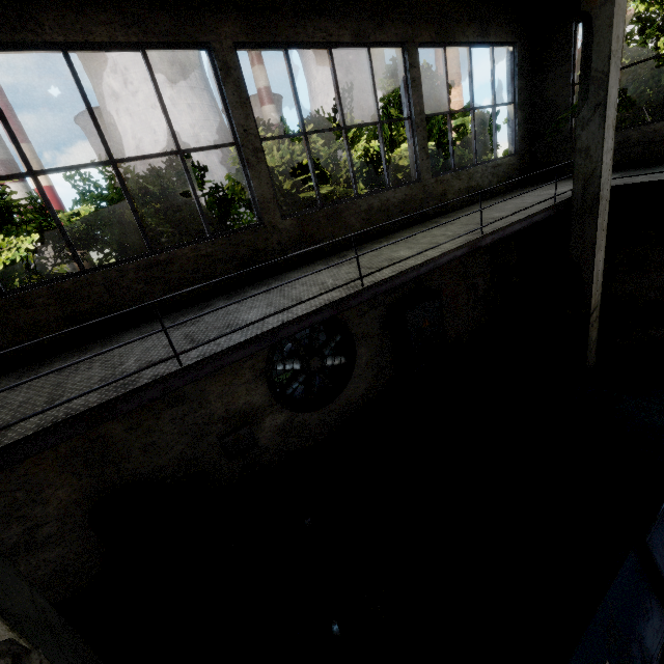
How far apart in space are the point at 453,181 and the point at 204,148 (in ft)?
19.7

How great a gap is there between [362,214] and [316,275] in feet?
7.76

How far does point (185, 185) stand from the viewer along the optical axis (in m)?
18.4

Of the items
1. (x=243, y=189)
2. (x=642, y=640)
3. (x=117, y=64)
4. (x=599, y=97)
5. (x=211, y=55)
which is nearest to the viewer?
(x=642, y=640)

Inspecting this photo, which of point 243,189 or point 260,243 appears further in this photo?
point 243,189

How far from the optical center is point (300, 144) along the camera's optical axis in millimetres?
12594

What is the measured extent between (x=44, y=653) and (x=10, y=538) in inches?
128

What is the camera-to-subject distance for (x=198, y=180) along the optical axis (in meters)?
18.6

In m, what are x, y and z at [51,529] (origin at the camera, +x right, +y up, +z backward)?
(-4.24, -2.99, -5.02)

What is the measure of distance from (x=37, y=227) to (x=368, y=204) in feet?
42.0

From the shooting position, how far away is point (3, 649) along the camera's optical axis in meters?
2.47

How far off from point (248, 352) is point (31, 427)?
1890 millimetres

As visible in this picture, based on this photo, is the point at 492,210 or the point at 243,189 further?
the point at 243,189

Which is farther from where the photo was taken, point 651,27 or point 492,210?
point 651,27

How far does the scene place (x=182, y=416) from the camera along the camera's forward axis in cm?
576

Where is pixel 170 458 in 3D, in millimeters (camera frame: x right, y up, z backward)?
(-2819, -2202, -5801)

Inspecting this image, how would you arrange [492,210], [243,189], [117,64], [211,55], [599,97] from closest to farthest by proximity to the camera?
[211,55]
[599,97]
[492,210]
[243,189]
[117,64]

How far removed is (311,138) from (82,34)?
8797mm

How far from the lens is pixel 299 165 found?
11.8 meters

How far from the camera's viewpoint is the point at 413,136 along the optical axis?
7.41m

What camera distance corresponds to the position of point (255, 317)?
161 inches

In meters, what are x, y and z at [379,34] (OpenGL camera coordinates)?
(0.90, 5.69, -6.36)

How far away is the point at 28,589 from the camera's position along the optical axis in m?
2.75
